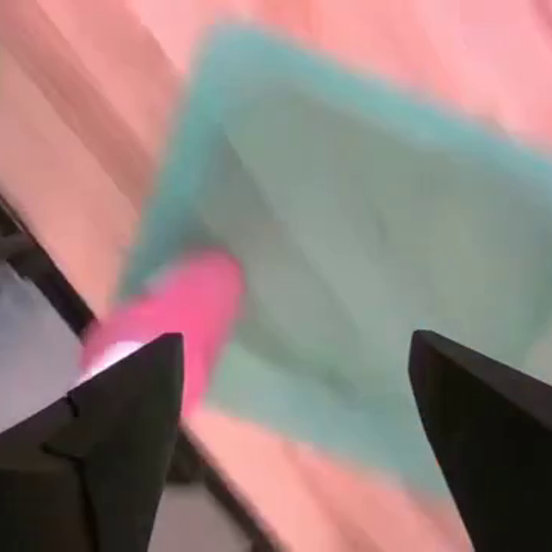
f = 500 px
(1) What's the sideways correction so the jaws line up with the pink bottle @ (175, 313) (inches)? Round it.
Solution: 2 in to the left
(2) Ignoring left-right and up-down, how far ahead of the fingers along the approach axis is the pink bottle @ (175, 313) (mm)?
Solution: 94 mm
